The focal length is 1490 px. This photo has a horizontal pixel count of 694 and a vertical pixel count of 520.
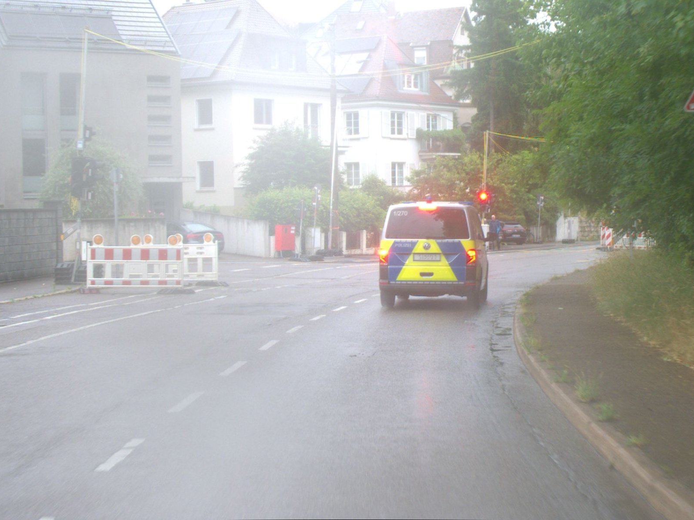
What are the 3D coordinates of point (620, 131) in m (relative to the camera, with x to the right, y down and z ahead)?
(3.43, -1.59, 18.62)

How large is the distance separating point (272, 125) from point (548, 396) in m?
59.3

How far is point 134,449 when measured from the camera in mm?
10322

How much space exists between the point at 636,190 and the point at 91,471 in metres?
9.16

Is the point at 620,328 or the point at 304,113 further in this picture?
the point at 304,113

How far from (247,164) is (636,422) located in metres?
61.2

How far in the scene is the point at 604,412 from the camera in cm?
1144

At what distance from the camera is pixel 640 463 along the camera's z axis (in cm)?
906

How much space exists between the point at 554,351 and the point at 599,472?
24.2 ft

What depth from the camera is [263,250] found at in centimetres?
5772

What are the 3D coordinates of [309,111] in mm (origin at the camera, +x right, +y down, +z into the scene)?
(-1864, -7457, 75018)

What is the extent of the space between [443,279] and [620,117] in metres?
8.04

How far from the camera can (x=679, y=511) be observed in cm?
768

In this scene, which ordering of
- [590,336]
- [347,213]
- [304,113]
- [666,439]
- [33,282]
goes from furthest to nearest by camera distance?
[304,113]
[347,213]
[33,282]
[590,336]
[666,439]

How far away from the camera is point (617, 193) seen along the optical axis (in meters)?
20.1

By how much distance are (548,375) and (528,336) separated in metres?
4.89

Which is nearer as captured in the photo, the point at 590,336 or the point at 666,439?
the point at 666,439

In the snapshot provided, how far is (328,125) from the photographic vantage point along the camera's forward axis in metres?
74.8

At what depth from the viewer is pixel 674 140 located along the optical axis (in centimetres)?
1718

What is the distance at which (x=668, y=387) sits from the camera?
43.2 ft

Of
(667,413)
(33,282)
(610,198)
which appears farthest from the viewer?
(33,282)

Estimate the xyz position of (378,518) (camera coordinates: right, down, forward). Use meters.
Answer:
(0.16, 1.36, 7.85)

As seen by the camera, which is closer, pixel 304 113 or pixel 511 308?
pixel 511 308
